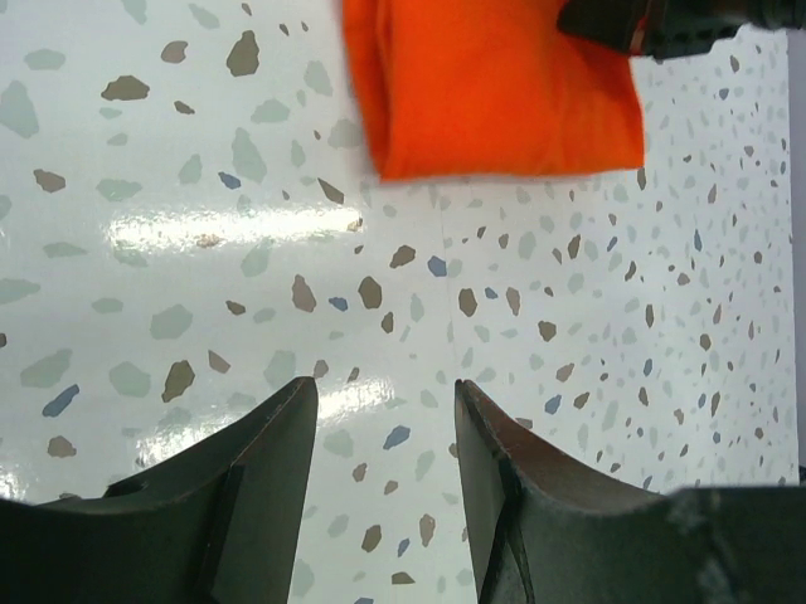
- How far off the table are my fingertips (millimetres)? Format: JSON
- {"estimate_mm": 125}
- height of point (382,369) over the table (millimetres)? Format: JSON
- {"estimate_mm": 0}
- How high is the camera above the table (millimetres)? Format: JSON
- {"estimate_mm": 254}
